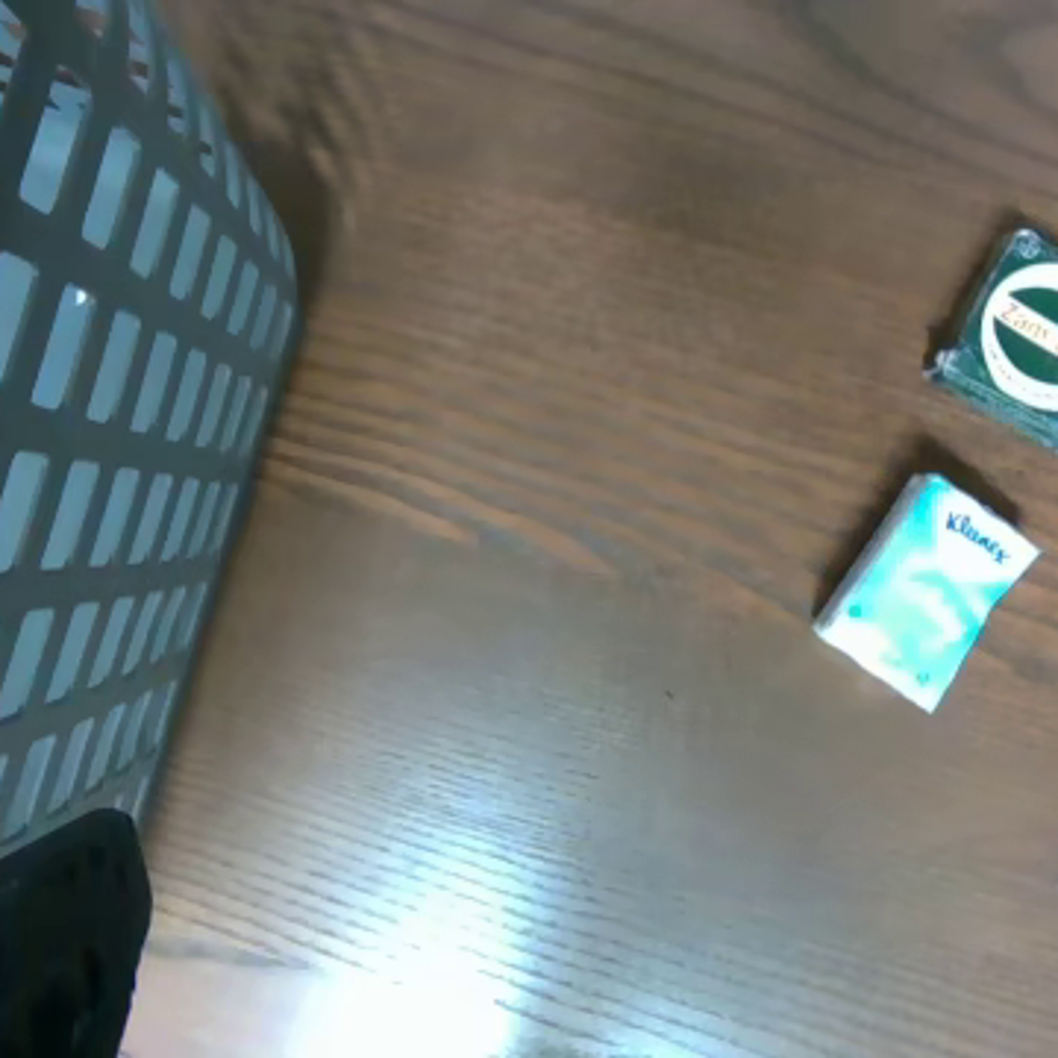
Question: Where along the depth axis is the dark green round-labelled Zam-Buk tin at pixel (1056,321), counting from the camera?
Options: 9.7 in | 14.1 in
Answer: 14.1 in

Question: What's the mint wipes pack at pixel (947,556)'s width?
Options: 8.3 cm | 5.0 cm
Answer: 5.0 cm

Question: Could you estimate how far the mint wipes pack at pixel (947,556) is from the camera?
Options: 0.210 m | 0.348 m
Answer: 0.348 m

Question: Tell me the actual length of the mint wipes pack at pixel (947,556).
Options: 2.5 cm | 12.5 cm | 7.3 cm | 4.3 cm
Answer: 7.3 cm

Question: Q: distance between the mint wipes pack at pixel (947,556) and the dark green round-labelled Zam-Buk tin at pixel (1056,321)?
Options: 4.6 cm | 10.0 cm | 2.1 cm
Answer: 10.0 cm

